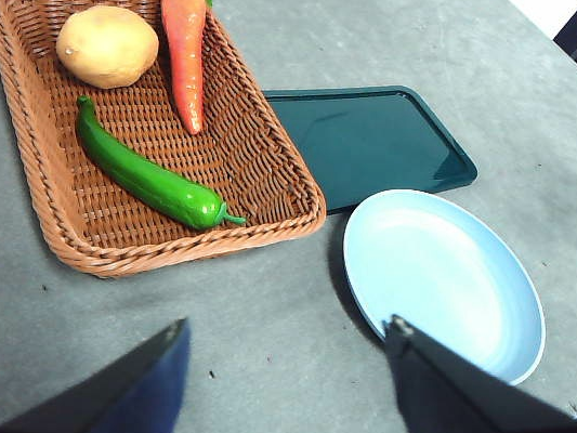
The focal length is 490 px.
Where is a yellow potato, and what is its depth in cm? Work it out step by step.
Pixel: (108, 47)
Opposite edges: (76, 76), (138, 14)
Span in pixels = sqrt((138 - 76)^2 + (76 - 14)^2) = 88 px
Real span: about 7.5 cm
Depth = focal length * real span / span in pixels = 490 * 7.5 / 88 = 41.8 cm
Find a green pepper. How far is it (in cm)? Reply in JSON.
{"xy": [152, 179], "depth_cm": 35.6}
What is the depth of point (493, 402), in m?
0.085
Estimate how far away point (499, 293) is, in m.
0.479
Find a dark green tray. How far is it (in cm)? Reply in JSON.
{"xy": [368, 141], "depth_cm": 54.7}
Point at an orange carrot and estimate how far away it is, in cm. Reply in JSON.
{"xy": [184, 54], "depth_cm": 43.5}
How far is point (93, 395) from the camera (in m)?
0.088
